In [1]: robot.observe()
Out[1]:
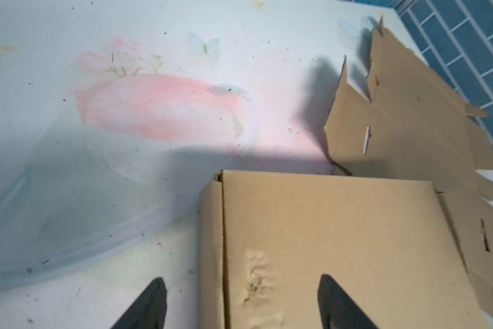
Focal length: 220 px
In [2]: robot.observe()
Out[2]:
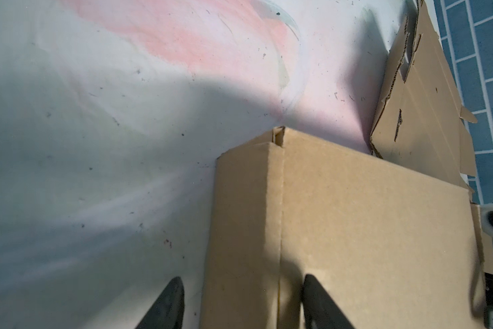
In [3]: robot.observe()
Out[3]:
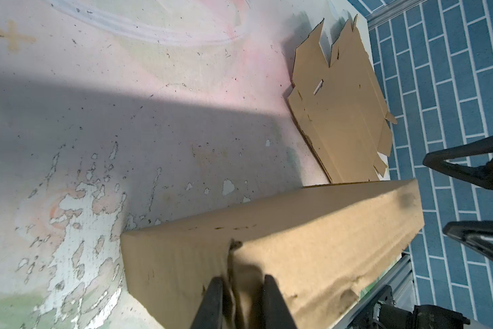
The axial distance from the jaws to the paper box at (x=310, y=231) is 3.0 cm.
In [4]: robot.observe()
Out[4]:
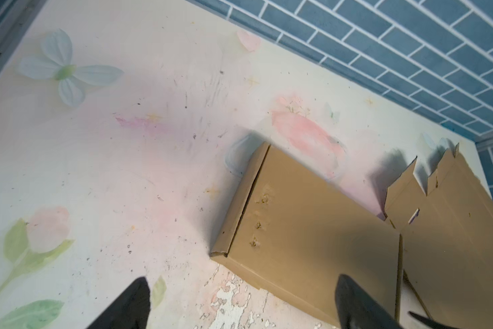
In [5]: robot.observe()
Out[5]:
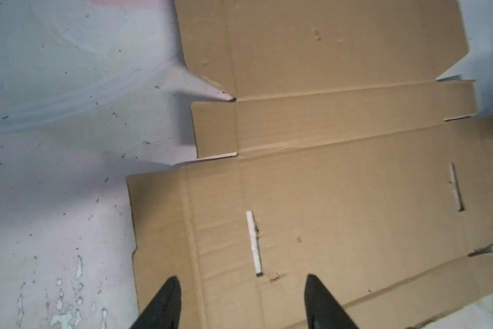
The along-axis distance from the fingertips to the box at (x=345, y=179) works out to 14.8 cm.
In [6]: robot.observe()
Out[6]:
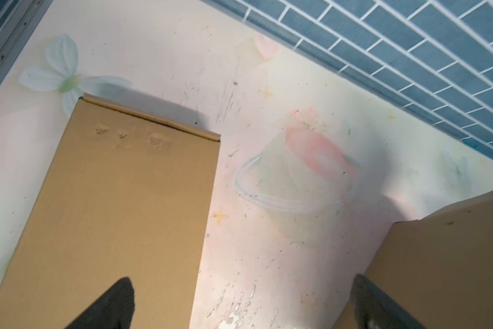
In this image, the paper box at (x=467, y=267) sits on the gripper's right.
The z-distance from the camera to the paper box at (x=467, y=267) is 25.3 cm.
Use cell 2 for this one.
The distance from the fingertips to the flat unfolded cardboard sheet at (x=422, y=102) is 43.8 cm.
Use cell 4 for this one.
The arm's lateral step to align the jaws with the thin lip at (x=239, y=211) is 0.2 cm right.
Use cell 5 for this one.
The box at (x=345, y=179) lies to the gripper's right.
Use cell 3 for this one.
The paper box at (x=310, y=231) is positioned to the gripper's right.
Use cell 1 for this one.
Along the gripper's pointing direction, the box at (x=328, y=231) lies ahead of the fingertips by 8.4 cm.
